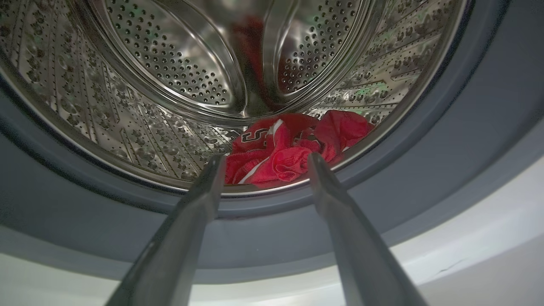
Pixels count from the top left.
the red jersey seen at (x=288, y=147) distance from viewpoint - 10.8 inches
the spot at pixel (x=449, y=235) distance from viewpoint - 7.2 inches
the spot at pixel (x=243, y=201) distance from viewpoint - 9.5 inches
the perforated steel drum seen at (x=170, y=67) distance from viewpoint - 17.4 inches
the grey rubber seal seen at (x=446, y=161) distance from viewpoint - 5.6 inches
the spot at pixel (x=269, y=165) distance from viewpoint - 10.7 inches
